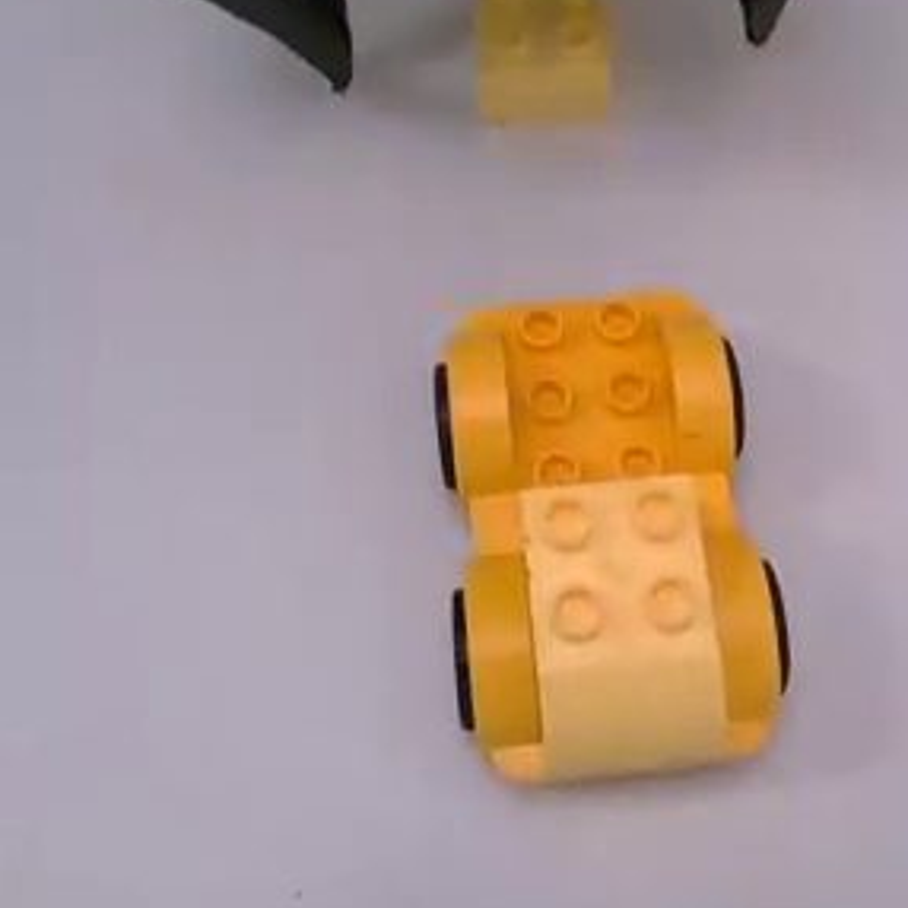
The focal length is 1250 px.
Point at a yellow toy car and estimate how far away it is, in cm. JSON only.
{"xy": [623, 630], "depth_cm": 21.2}
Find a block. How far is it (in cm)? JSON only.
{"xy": [544, 39], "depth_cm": 29.5}
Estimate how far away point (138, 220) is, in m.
0.294
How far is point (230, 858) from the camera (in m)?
0.231
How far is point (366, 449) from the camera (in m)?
0.268
